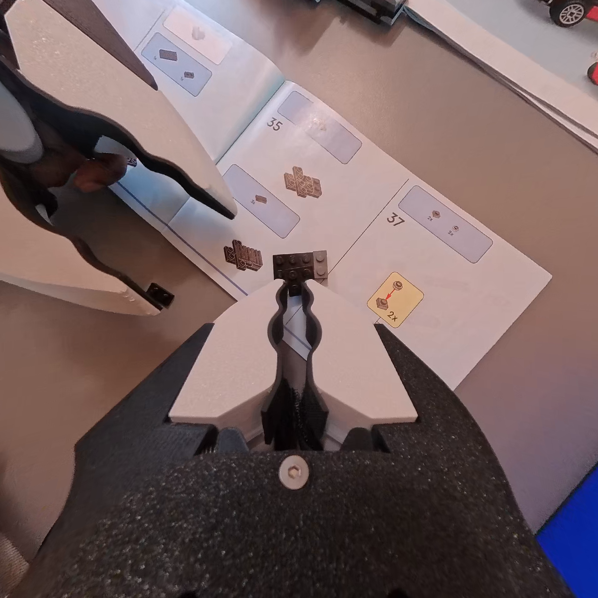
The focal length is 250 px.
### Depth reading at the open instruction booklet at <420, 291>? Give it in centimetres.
approx. 14.6 cm

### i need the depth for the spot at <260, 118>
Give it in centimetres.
approx. 16.1 cm

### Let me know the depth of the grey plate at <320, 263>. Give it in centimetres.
approx. 14.8 cm

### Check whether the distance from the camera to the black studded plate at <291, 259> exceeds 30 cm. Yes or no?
no

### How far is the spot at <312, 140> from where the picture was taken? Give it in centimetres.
approx. 15.6 cm

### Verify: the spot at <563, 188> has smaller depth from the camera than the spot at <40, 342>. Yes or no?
yes

